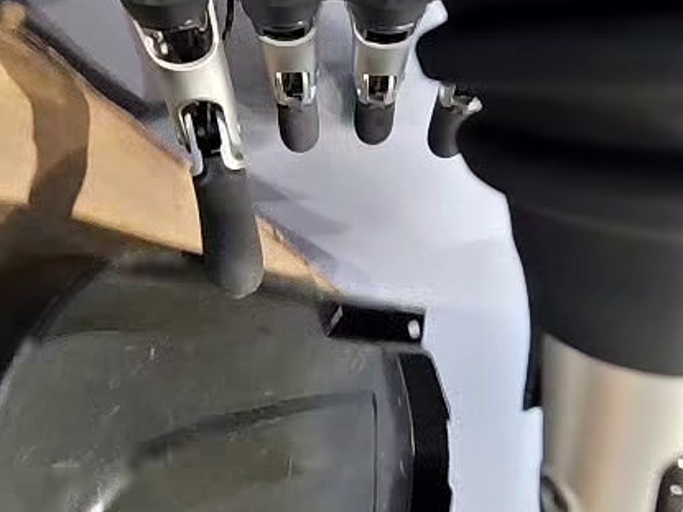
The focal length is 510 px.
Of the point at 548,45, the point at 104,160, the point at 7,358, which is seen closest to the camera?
the point at 548,45

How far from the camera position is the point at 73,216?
0.422 ft

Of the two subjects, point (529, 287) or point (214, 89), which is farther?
point (214, 89)

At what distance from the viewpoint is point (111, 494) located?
141mm

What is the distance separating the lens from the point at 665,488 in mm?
69

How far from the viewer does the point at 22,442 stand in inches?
4.59

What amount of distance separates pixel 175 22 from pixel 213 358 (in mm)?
106

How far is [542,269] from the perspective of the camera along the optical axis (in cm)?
6.6

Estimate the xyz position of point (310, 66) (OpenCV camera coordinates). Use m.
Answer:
(-0.009, -0.052, 0.143)

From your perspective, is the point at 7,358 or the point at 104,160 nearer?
the point at 7,358

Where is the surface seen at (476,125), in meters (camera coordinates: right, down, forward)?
(0.017, -0.017, 0.068)

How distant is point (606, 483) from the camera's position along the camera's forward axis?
2.85 inches

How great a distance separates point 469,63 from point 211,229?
0.08 metres

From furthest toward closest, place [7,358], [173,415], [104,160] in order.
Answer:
[173,415]
[104,160]
[7,358]

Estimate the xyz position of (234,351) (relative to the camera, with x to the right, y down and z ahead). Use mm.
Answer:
(-37, 33, 177)

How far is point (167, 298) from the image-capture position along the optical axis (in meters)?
0.15

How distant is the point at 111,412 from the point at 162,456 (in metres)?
0.03

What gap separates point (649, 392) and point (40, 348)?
11.6 cm

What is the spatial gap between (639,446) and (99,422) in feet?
0.41

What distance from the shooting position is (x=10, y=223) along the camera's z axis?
11.6 cm

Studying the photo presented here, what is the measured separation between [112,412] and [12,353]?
0.139 ft

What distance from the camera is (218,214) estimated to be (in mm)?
125

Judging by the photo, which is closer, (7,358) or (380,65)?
(7,358)
